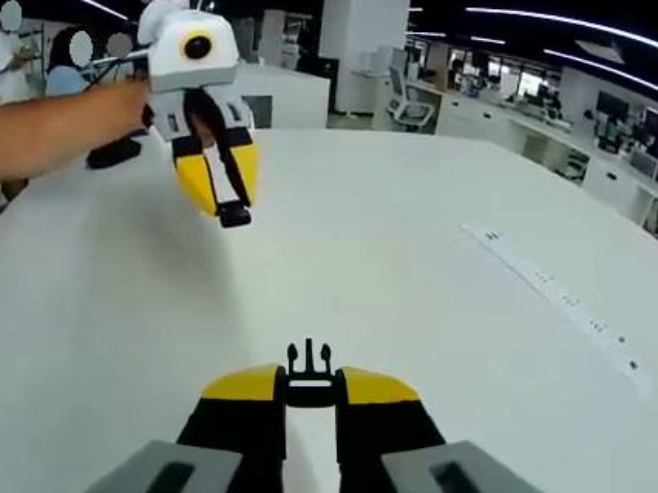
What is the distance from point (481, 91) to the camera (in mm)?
3155

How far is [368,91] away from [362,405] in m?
4.794

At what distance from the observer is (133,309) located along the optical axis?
0.677ft

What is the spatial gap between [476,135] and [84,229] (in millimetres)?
2757

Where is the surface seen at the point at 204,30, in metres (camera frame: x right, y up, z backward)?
(-0.097, 0.172, -0.206)

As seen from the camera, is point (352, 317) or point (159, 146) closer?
point (352, 317)

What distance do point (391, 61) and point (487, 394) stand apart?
4018 millimetres

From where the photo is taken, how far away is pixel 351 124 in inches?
159.88

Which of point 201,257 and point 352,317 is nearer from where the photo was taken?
point 352,317

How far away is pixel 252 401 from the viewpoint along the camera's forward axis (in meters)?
0.085

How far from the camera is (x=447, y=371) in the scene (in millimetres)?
199

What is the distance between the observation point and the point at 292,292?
0.250 m

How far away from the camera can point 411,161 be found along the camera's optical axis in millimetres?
584

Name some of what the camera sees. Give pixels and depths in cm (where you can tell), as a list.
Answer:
- power strip (558, 300): 27.2 cm
- office (592, 138)

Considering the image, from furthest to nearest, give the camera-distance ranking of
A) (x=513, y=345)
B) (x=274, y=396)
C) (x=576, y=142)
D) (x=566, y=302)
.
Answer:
(x=576, y=142) → (x=566, y=302) → (x=513, y=345) → (x=274, y=396)

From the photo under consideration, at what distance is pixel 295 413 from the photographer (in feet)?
0.540

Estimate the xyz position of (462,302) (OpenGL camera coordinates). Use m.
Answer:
(0.114, -0.048, -0.261)

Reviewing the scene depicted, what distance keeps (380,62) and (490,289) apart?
4.178 meters
